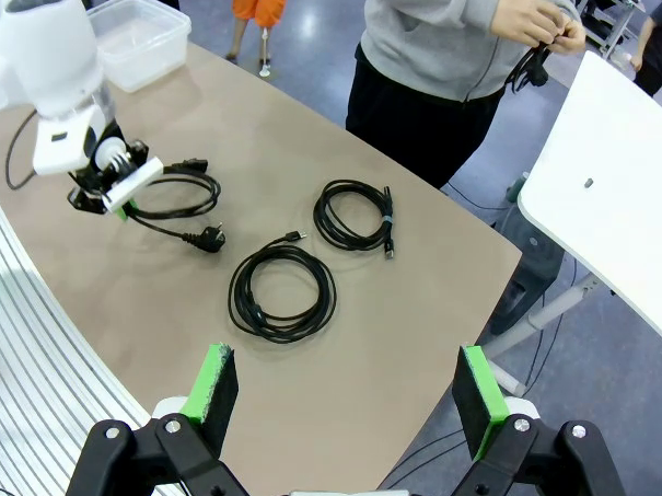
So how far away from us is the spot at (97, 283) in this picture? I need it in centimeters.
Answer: 53.9cm.
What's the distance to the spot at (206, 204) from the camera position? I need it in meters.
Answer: 0.621m.
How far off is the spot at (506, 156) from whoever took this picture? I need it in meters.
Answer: 2.106m.
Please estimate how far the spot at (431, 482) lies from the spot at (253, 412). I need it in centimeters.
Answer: 112.1cm.
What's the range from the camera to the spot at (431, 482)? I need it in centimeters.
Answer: 125.9cm.
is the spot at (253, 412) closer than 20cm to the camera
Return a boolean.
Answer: False
